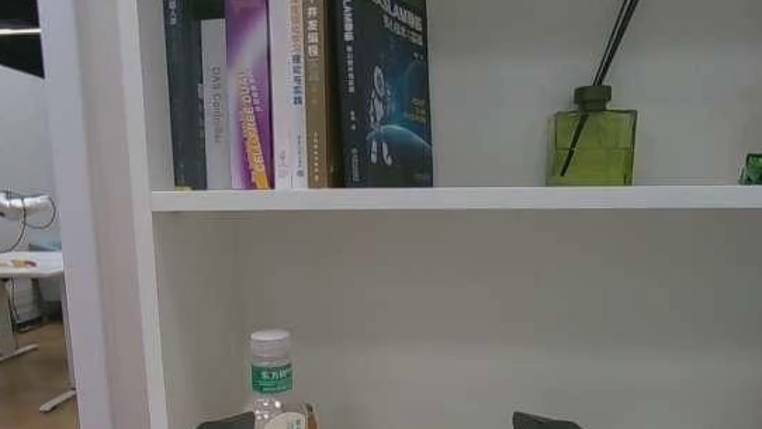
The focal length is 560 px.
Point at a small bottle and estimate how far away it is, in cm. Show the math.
Pixel: (593, 134)
Edges: (554, 134), (634, 139)
Apparent span = sqrt((634 - 554)^2 + (139 - 134)^2) = 80 px
Actual span: about 9.0 cm
Distance = focal length * actual span / apparent span = 560 * 9.0 / 80 = 63.0 cm
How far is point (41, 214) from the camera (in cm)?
292.3
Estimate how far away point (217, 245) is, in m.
0.67
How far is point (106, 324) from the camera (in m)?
0.80
